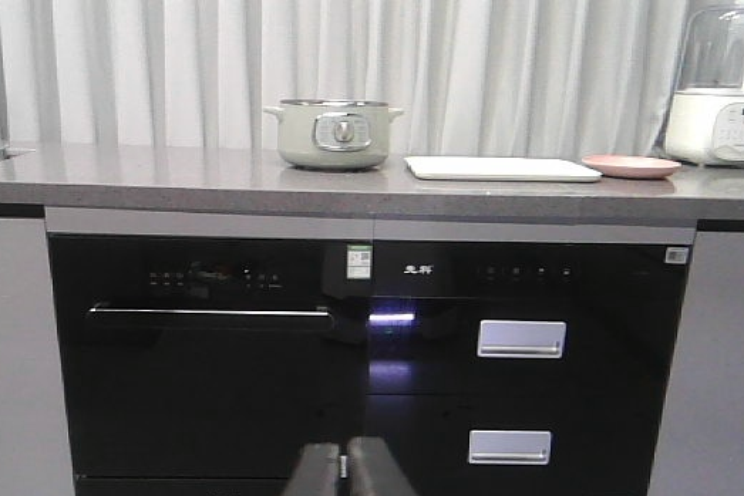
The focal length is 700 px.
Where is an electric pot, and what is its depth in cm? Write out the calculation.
Pixel: (323, 134)
Edges: (333, 100), (333, 168)
Size in the image = 168 - 100 = 68 px
True size ≈ 13.6 cm
Depth = focal length × true size / size in the image = 700 × 13.6 / 68 = 140.0 cm
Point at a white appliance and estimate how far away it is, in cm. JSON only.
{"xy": [721, 107], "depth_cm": 162.6}
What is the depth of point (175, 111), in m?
1.825
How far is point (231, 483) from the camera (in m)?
1.453
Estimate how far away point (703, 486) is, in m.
1.477
